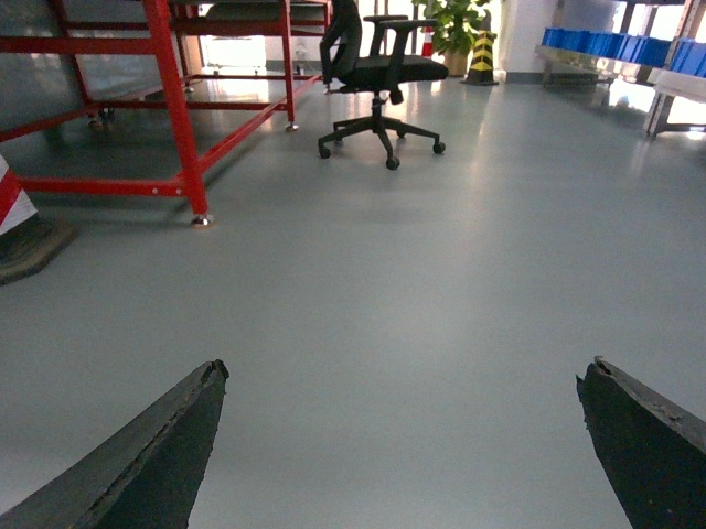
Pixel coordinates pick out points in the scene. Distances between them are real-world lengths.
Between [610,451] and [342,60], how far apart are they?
207.8cm

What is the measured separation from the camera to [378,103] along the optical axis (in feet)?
7.326

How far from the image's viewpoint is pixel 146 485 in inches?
2.90

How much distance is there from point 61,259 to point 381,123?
4.940ft

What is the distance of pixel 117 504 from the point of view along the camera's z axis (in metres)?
0.067

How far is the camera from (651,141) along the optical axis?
8.318 feet

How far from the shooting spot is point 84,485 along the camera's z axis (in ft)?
0.217

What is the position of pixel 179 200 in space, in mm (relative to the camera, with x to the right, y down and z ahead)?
(-708, -292, 1729)

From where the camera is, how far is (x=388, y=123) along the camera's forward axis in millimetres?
2245

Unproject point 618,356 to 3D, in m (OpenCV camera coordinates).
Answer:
(0.565, 0.180, 0.966)

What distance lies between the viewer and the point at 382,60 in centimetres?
209.9

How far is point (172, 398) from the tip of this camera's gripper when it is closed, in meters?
0.048

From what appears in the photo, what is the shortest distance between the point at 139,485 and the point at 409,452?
0.751 m

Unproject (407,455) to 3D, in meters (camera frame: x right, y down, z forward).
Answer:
(0.080, 0.310, 0.755)

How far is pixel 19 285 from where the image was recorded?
3.949 feet

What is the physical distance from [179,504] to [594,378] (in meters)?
0.088

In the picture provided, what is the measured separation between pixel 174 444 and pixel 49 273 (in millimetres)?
1451

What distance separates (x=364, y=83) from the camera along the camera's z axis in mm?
1974
